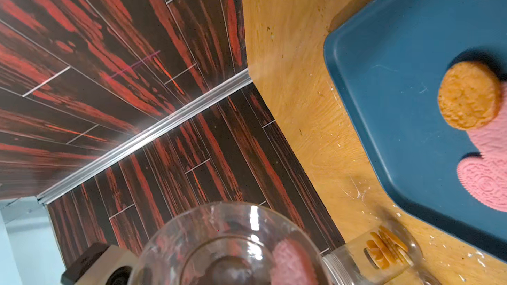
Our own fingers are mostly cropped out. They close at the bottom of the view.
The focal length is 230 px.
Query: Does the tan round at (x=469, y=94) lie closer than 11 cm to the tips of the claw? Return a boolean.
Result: False
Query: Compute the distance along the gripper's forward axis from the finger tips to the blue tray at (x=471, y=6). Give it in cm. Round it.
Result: Along the tool axis, the blue tray at (x=471, y=6) sits beyond the tool tip by 9 cm.
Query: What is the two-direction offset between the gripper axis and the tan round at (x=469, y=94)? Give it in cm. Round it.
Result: To center the tan round at (x=469, y=94) on the tool axis, the gripper moves 16 cm right and 5 cm up.
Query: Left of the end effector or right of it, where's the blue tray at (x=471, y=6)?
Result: Relative to my fingers, the blue tray at (x=471, y=6) is on my right.
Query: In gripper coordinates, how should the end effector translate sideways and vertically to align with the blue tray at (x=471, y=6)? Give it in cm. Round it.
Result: In the end effector's frame, pointing the fingers straight at the blue tray at (x=471, y=6) calls for a shift of 14 cm right and 10 cm up.
